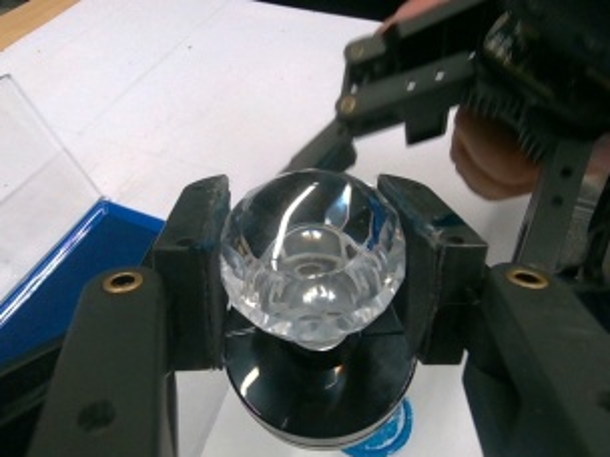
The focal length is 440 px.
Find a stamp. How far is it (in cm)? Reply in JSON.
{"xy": [312, 301], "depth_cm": 8.4}
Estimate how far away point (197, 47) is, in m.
0.427
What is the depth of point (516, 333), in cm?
6.6
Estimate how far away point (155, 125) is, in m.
0.346
